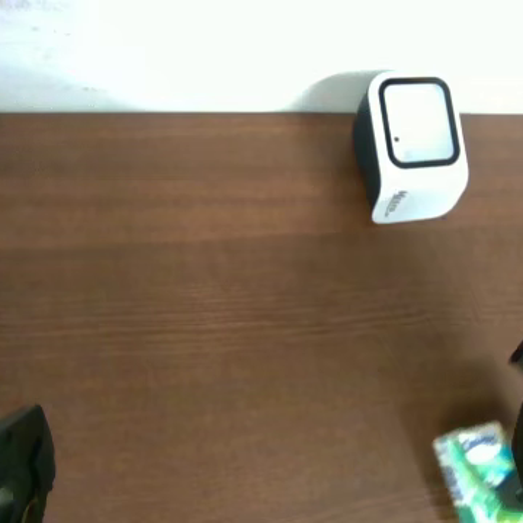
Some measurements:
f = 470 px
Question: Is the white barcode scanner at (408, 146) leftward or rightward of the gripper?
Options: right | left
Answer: right

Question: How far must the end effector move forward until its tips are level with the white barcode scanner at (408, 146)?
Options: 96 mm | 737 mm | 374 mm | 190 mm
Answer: 374 mm

